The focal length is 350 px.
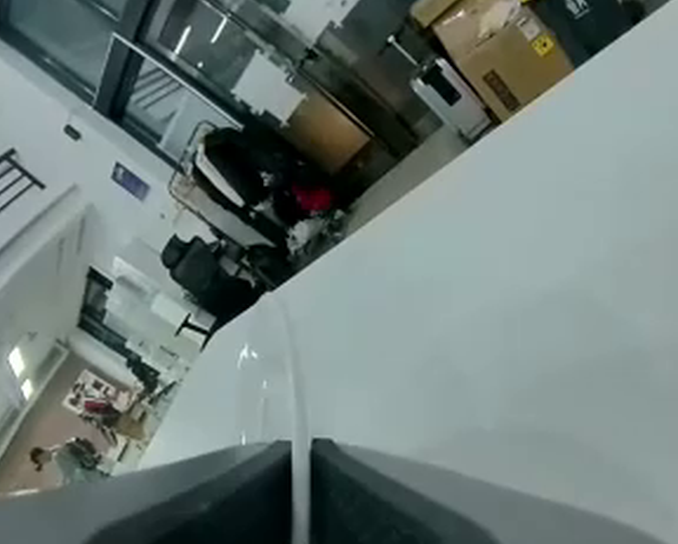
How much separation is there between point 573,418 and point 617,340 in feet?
0.135

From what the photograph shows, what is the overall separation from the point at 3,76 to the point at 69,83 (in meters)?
0.831

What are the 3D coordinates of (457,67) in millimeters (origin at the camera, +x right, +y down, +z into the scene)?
(682, -1145, 1801)

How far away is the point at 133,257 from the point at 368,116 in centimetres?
304.1

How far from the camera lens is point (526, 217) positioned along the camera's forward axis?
0.241 metres

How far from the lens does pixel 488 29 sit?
60.57 inches

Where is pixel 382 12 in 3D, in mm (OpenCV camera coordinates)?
(336, -1833, 2193)

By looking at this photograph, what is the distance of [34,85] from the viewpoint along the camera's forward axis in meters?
2.660

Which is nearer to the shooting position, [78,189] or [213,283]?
[213,283]

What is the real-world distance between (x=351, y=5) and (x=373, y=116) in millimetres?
868

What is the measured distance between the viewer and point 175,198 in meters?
3.301

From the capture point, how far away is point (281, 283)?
3.159 m

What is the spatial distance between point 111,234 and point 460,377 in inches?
188.63

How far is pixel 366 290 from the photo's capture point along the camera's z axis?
37.2 centimetres

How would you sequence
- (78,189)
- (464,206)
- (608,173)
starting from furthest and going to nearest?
(78,189) → (464,206) → (608,173)

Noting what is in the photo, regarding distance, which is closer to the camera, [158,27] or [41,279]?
[158,27]

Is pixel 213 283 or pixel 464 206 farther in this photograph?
pixel 213 283

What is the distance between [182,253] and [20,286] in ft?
7.955

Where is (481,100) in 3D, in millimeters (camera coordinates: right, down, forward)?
(809, -958, 1826)

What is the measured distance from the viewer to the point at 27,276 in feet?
10.457

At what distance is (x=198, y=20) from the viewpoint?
2.400 metres

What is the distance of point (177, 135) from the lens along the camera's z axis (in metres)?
3.218

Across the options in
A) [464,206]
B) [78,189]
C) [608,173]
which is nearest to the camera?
[608,173]
